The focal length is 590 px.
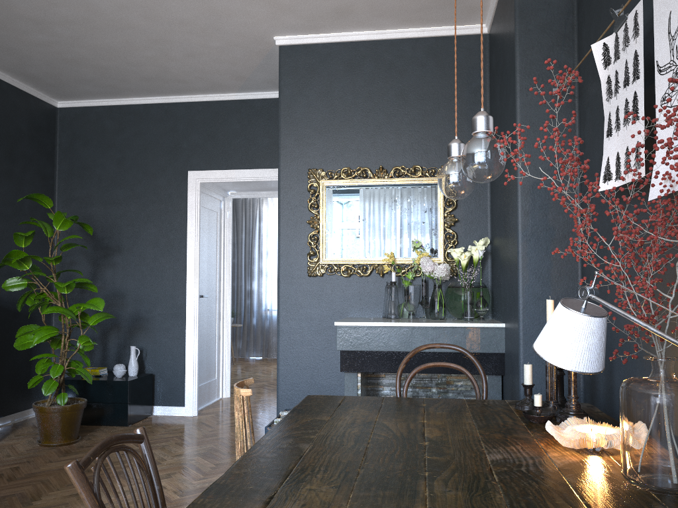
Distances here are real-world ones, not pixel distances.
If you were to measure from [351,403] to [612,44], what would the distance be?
5.34ft

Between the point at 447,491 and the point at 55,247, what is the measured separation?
4.05 metres

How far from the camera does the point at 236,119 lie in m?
5.50

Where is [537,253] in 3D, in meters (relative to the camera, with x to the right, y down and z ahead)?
(0.99, -0.05, 2.91)

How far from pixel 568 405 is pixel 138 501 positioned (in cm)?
240

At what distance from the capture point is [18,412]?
5176 millimetres

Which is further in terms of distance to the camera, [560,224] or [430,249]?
[430,249]

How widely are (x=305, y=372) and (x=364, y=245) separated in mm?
986

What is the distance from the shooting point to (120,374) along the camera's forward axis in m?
5.14

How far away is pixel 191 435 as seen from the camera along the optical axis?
4.68 meters

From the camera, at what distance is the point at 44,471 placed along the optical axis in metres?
3.74

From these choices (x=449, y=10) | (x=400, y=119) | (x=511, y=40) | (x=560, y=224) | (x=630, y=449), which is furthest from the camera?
(x=400, y=119)

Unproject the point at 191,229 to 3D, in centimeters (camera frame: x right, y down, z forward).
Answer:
(-137, -32, 547)

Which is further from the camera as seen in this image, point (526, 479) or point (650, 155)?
point (650, 155)

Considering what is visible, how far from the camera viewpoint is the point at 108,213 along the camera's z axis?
5634mm

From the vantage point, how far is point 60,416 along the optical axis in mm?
4329

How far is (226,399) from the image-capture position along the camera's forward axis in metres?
6.24

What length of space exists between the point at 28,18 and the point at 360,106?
7.65ft

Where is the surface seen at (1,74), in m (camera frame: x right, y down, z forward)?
(-2.85, -1.60, 4.97)

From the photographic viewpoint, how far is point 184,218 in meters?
5.53

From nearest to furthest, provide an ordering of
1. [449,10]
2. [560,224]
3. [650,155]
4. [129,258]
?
[650,155] → [560,224] → [449,10] → [129,258]

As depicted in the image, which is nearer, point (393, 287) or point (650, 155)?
point (650, 155)

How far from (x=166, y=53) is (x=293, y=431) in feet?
12.1
